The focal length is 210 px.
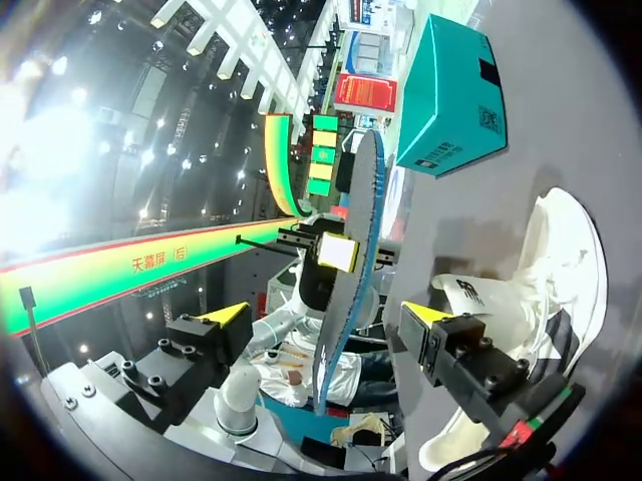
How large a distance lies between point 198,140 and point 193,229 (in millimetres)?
2556

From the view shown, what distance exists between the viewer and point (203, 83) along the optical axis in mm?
4036

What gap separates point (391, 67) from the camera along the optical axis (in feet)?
18.38

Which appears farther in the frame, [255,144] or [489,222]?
[255,144]

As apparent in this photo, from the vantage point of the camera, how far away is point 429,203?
0.63 metres

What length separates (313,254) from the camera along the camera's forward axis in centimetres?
23.6

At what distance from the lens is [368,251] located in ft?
0.36

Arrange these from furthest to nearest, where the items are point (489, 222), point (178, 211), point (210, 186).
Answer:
1. point (210, 186)
2. point (178, 211)
3. point (489, 222)

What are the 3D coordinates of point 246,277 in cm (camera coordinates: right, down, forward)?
(-303.8, 179.4, 764.6)

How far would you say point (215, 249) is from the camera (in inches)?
247.31

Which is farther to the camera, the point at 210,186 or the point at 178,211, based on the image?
the point at 210,186

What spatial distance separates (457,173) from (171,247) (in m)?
6.07

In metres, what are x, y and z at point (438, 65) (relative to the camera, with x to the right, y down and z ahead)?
(0.187, -0.271, 0.233)

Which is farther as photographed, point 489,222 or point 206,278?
point 206,278

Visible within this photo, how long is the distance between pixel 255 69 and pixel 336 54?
3.71 metres

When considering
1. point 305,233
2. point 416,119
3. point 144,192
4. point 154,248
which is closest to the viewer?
point 305,233

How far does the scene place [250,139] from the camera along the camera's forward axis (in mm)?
6678

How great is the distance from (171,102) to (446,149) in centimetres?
581.0

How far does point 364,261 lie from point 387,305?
0.88m

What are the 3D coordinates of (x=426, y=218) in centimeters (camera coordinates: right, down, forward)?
(32.9, -3.7, 63.6)

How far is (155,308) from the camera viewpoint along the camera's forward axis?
4.30m

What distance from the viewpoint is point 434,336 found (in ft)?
0.24

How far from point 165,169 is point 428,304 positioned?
576.5 cm
